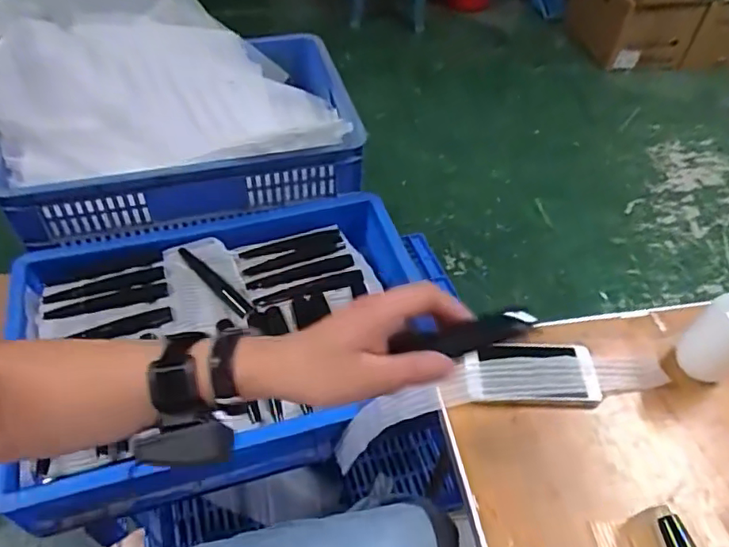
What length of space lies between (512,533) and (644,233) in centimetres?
154.1

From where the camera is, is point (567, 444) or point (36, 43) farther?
point (36, 43)

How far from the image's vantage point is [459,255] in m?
1.724

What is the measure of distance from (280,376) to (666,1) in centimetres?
262.3

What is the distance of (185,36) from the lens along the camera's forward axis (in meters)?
0.999

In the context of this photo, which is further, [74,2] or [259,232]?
[74,2]

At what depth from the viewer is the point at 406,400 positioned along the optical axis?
653 millimetres

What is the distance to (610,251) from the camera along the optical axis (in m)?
1.805

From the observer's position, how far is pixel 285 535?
586 mm

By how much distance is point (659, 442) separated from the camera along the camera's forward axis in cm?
63.0

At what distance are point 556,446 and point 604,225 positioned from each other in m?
1.433

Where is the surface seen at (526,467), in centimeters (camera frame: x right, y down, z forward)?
(17.4, 20.8, 60.4)

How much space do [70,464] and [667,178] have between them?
2.008m

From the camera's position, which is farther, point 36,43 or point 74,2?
point 74,2

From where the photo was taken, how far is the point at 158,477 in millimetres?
751

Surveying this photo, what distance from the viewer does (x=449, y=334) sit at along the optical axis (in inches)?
16.02

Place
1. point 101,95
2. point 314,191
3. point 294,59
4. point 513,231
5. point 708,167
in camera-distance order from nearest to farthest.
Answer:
point 101,95
point 314,191
point 294,59
point 513,231
point 708,167

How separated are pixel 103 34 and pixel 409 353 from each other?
0.967 metres

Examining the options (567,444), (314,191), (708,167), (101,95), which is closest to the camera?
(567,444)

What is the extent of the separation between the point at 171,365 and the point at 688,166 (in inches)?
84.66

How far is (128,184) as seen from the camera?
858mm

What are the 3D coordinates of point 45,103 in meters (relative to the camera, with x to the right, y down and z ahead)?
(-0.511, -0.272, 0.910)

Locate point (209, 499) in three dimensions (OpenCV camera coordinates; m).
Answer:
(-0.319, 0.465, 1.167)
